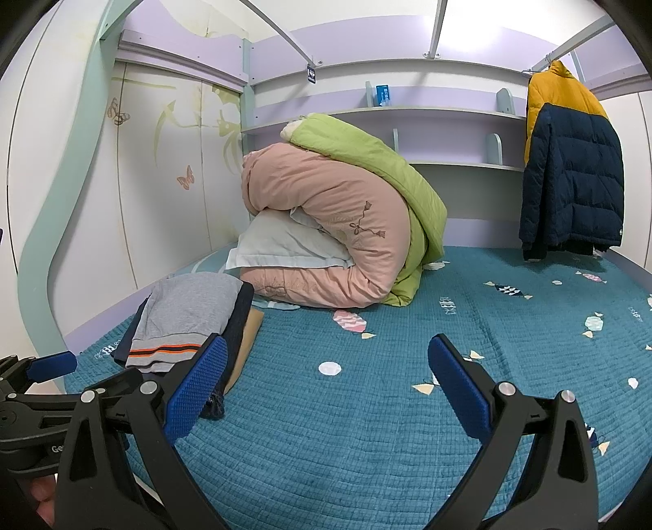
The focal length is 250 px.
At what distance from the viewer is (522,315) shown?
0.499m

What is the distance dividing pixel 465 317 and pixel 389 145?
0.792 metres

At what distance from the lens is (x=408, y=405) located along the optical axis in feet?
1.109

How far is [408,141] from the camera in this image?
0.956 m

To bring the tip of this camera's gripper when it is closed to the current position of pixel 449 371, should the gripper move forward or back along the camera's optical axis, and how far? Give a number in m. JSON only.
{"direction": "back", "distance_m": 0.049}

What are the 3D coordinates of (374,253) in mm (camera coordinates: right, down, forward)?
(114, -30, 584)

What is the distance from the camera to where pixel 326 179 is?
0.607 meters

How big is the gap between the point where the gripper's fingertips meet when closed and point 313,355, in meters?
0.385

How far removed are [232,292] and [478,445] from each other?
50.9cm

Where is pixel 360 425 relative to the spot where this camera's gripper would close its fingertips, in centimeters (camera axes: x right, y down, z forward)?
(5.0, 19.8, 18.3)

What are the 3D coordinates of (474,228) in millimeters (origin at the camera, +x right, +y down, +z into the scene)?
(691, -179, 1008)

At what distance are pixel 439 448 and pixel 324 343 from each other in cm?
32.4

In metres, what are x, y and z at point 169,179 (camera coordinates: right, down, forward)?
(-0.553, -0.309, 0.721)

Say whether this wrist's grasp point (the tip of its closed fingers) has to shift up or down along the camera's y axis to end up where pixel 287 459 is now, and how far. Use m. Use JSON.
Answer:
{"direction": "down", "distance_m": 0.223}

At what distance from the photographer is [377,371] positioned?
42.9 centimetres

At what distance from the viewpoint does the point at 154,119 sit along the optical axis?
0.592m

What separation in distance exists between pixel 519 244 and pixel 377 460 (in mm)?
1179

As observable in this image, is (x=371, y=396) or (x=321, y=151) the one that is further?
(x=321, y=151)

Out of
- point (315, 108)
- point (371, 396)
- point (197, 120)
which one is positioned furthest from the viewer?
point (315, 108)

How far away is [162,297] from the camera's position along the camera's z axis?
0.456 meters

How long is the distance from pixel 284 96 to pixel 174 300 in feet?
3.698

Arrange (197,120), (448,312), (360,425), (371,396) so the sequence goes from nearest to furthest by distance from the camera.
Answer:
(360,425), (371,396), (448,312), (197,120)

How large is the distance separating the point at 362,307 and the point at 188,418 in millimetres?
569

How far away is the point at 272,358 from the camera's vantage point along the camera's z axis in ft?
1.562

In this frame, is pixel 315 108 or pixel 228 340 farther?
pixel 315 108

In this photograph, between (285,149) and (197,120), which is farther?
(197,120)

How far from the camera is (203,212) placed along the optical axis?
0.916 meters
